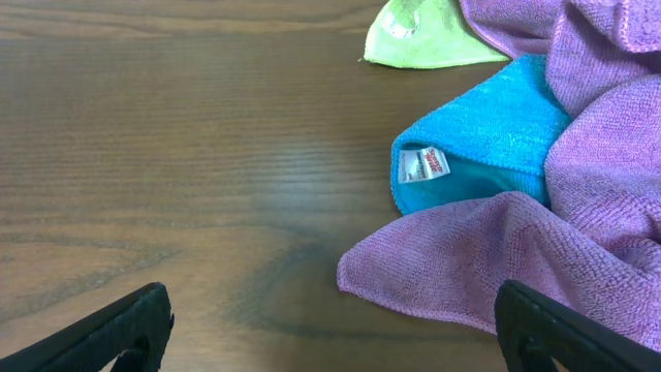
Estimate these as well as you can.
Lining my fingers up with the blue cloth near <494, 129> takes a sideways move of 10 centimetres to the right.
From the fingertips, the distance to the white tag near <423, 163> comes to 13 centimetres.
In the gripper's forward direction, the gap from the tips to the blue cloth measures 13 centimetres.
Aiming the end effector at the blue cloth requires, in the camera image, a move up.
